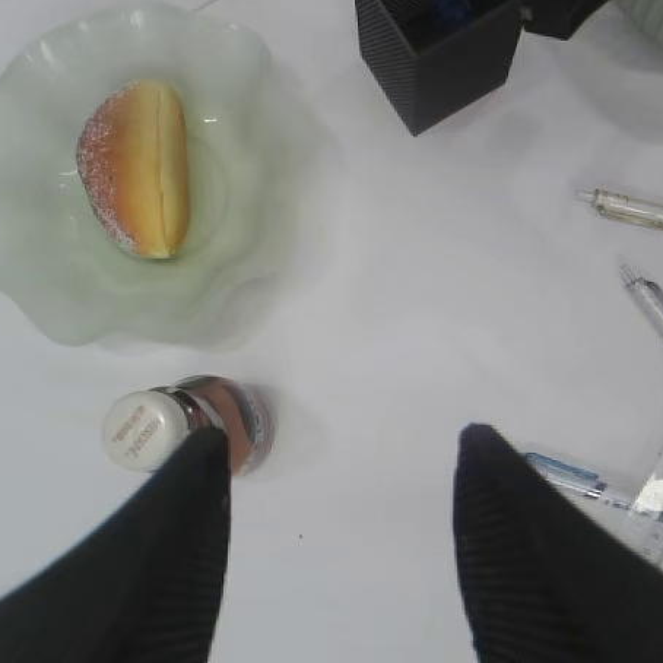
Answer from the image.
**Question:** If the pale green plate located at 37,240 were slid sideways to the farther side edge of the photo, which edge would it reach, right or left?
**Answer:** Right.

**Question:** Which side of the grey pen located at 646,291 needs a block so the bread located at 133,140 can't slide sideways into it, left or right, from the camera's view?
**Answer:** Left.

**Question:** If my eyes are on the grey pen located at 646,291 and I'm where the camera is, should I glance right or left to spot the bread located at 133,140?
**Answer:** Left.

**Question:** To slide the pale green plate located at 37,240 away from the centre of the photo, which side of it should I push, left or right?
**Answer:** Right.

